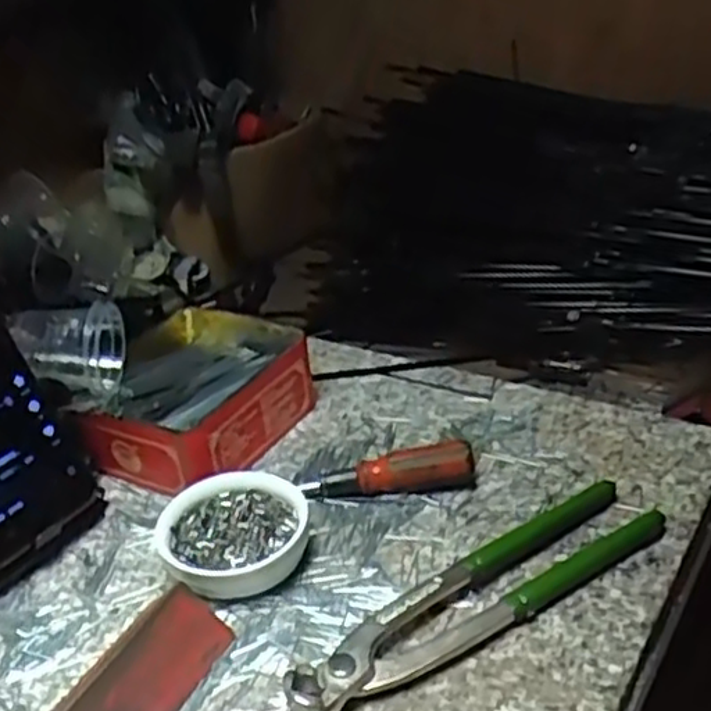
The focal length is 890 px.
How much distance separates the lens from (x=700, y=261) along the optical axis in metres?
0.592

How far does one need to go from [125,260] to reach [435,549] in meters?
0.453

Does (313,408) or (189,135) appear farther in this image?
(189,135)

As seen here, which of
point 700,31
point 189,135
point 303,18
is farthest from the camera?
point 303,18

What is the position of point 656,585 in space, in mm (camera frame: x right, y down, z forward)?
(138, 106, 395)

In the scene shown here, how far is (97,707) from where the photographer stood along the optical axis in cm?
33.6

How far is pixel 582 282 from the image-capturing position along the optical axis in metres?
0.613

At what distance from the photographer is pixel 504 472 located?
48.0 centimetres

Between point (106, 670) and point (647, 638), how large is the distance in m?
0.228

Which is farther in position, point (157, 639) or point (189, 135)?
point (189, 135)

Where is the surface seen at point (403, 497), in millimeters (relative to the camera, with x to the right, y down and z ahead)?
(26, 76, 463)

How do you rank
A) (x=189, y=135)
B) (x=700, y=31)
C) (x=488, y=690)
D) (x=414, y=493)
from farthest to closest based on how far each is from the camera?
(x=700, y=31), (x=189, y=135), (x=414, y=493), (x=488, y=690)

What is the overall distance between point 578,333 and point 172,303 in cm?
31.4

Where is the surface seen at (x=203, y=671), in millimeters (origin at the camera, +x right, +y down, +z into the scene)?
(-66, 138, 373)

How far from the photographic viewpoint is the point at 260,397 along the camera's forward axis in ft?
1.670

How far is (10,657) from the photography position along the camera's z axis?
39.2 cm

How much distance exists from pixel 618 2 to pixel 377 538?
0.611 m

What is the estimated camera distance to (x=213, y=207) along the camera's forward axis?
74.9 centimetres

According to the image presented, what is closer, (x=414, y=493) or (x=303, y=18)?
(x=414, y=493)

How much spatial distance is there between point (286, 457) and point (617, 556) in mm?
197

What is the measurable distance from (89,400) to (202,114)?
34.6 cm

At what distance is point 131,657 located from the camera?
1.171 feet

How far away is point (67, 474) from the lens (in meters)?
0.454
